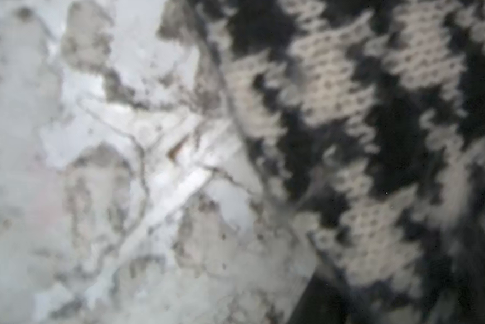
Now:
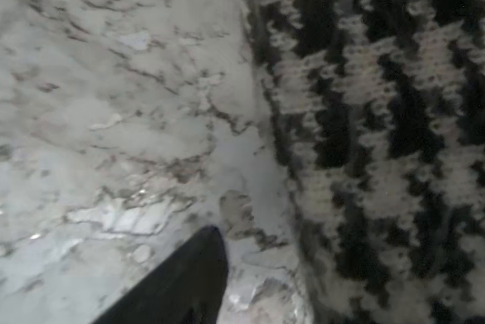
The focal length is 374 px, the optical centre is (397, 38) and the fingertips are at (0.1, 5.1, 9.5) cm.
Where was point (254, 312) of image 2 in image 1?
[72, 178]
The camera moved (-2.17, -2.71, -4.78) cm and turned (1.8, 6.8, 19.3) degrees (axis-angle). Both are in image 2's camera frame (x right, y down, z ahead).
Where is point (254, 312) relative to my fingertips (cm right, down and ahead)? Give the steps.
Match in image 1: (72, 178)
Lens distortion: small
With the camera's turn undone = (72, 178) rotated by (-1.8, -6.8, -19.3) degrees = (58, 330)
Shift in x = 58 - 254 = -196 px
Pixels from centre = 58 - 397 = -339 px
Depth = (focal length * move right - pixels from centre * move ahead) / shift = (374 * (-2.17) - (-339) * (-4.78)) / (-196) = (-811.58 - 1620.42) / (-196) = -2432 / (-196) = 12.4 cm
Right of the camera ~ -4.8 cm
Down from the camera ~ 8.5 cm
Offset = (right, down, depth) - fingertips = (-4.8, 8.5, 12.4) - (0.1, 5.1, 9.5) = (-4.9, 3.4, 2.9) cm
Between the fingers? no
